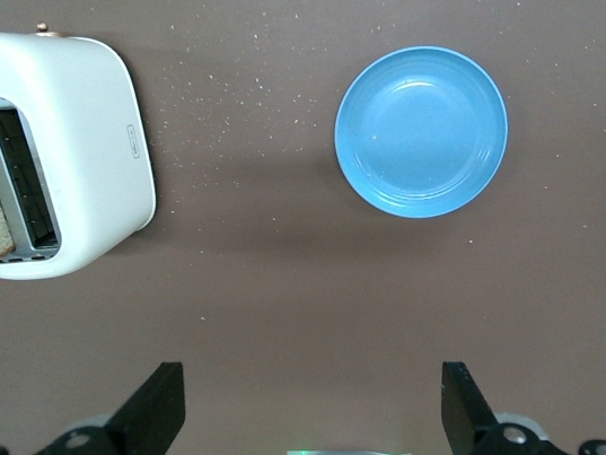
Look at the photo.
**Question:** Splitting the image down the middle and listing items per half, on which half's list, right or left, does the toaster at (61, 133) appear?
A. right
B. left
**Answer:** B

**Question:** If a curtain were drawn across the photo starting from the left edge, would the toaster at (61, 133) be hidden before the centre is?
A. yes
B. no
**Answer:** A

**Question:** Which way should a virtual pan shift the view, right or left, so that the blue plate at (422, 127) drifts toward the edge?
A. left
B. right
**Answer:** A

